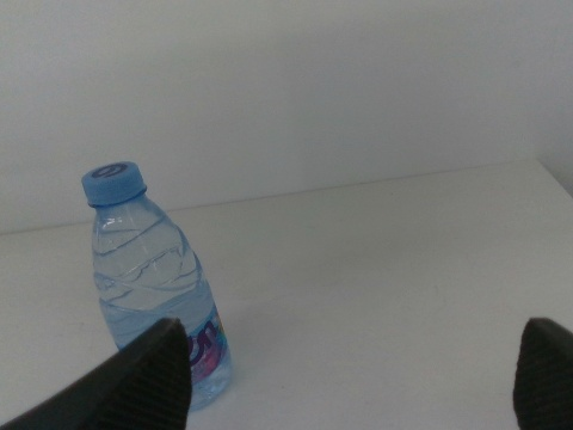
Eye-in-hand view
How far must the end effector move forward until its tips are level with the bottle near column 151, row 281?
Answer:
about 18.0 centimeters
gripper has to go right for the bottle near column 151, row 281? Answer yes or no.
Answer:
no
